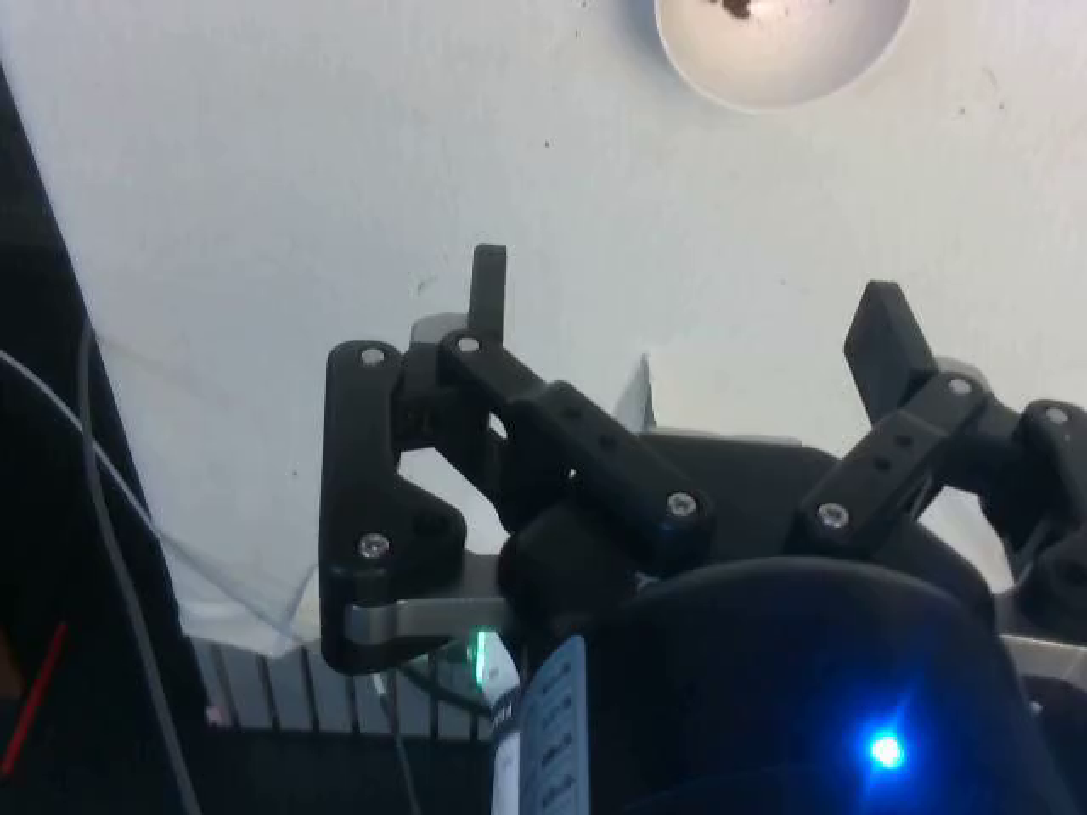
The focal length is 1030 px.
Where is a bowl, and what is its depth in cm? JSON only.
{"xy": [782, 41], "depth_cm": 53.1}
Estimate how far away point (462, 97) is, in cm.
57.4
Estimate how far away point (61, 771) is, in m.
1.054
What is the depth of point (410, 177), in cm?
61.1
